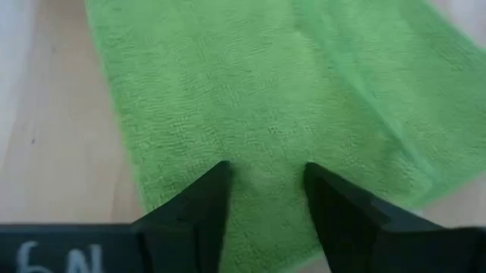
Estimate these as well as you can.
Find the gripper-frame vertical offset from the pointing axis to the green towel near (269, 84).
1.5 inches up
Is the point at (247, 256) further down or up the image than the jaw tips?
Down
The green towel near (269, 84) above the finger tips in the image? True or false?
True
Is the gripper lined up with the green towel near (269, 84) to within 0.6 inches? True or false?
False
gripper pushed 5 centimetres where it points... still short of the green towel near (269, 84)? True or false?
False
